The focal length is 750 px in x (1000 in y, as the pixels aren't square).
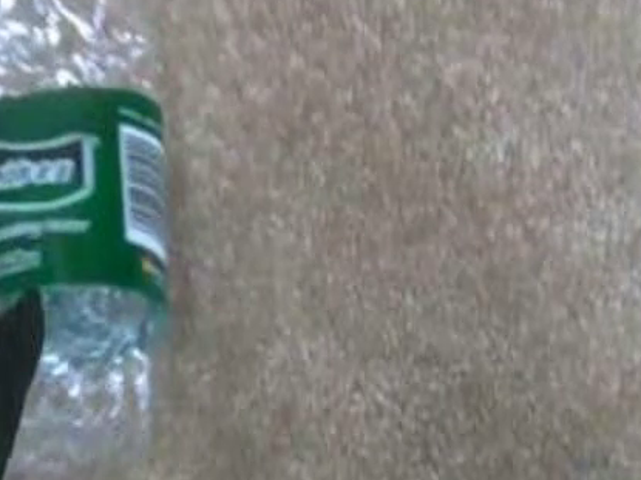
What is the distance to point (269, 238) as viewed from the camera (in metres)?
0.24

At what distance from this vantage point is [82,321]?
0.20 m

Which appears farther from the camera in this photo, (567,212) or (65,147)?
(567,212)

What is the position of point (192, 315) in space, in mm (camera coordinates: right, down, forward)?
(-40, 18, 231)

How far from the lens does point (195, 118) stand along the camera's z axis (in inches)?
9.87

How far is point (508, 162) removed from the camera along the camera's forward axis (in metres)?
0.25

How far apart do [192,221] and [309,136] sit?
0.04 metres

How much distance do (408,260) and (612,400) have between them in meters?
0.07

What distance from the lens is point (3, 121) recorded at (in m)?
0.20

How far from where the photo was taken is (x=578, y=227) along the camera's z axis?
0.814 feet

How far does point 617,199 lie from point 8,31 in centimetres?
19.5

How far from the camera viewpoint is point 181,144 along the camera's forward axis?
247 mm

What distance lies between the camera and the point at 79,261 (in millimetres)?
193

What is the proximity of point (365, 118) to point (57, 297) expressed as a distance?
0.368 feet

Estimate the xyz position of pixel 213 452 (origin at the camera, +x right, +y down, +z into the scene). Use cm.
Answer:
(-3.2, 4.8, 21.9)

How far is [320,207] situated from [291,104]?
30 millimetres

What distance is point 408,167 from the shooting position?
0.25 metres

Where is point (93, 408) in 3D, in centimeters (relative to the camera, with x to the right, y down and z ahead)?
(-6.7, 3.7, 21.5)

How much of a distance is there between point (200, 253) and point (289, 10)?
0.247 ft
